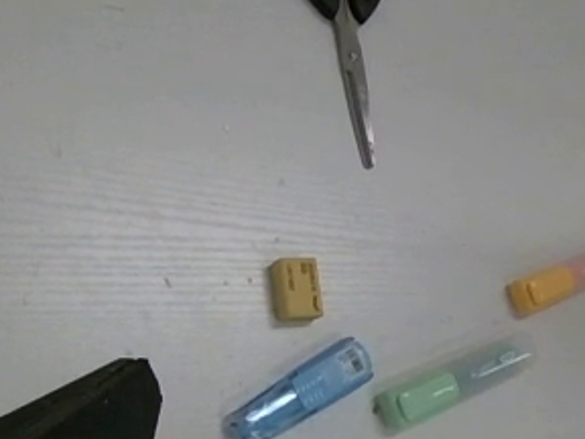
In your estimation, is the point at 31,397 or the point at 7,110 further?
the point at 7,110

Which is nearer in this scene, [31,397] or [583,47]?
[31,397]

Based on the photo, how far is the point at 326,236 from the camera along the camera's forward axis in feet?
1.48

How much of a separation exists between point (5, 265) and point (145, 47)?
5.42 inches

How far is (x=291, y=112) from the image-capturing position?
18.40 inches

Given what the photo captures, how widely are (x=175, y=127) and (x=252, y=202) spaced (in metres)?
0.06

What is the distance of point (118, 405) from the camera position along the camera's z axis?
13.6 centimetres

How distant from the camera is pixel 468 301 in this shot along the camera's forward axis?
0.48m

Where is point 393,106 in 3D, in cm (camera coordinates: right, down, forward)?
(6.4, -7.0, 50.3)

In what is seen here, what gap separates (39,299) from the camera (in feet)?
1.23

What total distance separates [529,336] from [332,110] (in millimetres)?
187

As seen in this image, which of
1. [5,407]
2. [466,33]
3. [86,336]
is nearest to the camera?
[5,407]

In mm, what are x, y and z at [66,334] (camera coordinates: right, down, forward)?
(-100, 52, 374)

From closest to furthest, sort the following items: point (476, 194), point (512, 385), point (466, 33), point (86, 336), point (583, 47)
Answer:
1. point (86, 336)
2. point (512, 385)
3. point (476, 194)
4. point (466, 33)
5. point (583, 47)

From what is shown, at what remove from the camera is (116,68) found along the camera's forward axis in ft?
1.41

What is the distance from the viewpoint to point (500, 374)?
46.5 cm

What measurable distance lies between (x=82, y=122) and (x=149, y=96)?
3.9 cm

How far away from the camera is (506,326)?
48.7 cm

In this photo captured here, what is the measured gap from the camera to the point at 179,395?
0.39m

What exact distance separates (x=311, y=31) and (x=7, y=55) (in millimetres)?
173

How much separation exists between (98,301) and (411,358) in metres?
0.17

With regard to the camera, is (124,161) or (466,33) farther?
(466,33)

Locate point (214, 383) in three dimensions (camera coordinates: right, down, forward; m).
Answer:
(-0.037, 0.081, 0.396)
